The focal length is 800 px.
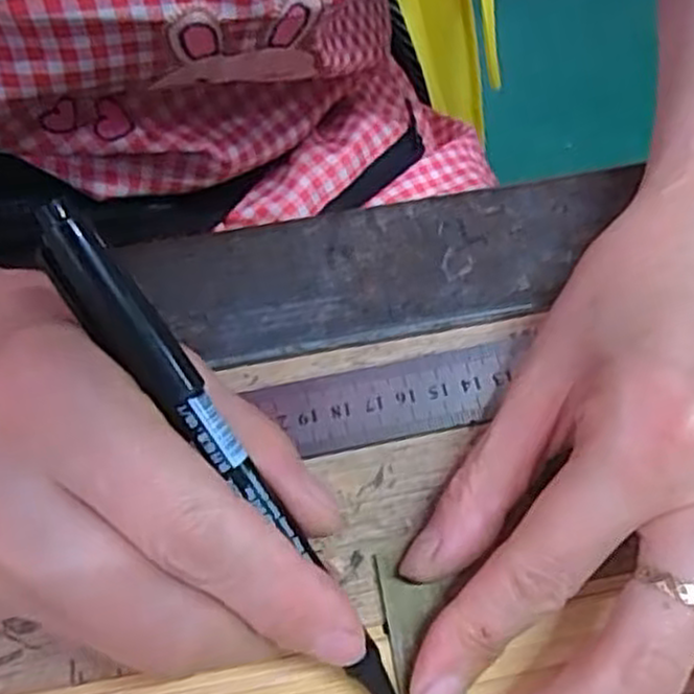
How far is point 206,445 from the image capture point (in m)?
0.167

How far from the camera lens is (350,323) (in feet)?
0.848

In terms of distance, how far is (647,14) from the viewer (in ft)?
5.004

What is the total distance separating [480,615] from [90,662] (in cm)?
10.0

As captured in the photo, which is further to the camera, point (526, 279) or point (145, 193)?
point (145, 193)

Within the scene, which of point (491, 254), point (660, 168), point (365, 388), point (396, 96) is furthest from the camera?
point (396, 96)

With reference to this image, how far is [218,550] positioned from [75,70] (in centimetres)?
16.6

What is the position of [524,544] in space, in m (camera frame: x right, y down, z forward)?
(0.039, 0.043, 0.173)

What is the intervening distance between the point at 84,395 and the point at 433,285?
0.459ft

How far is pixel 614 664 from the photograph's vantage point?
153 millimetres

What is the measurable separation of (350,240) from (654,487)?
0.494 ft

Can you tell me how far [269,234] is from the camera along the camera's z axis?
283 mm

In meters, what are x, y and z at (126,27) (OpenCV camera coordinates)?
(-0.064, -0.093, 0.241)

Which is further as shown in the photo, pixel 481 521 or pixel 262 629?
pixel 481 521

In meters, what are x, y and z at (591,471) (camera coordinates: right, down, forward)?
(0.052, 0.026, 0.166)

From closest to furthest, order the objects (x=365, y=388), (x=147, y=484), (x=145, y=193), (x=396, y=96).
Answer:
(x=147, y=484)
(x=365, y=388)
(x=145, y=193)
(x=396, y=96)

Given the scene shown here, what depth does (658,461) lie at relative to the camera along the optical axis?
0.515ft

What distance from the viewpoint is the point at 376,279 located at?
0.878 feet

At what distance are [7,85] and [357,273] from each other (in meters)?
0.120

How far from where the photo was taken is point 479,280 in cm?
26.3

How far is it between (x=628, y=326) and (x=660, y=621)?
6.6cm

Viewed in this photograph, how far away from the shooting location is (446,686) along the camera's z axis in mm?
177

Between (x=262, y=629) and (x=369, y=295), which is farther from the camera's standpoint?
(x=369, y=295)
